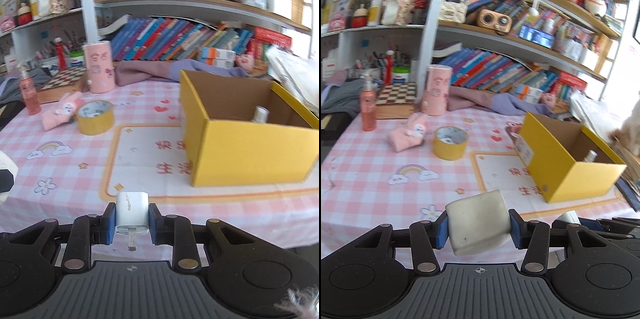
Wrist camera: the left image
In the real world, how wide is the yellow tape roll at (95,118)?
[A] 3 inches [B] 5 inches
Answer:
[A] 3 inches
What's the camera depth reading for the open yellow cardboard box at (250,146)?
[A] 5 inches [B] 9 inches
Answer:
[B] 9 inches
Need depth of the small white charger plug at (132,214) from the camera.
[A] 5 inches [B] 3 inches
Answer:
[A] 5 inches
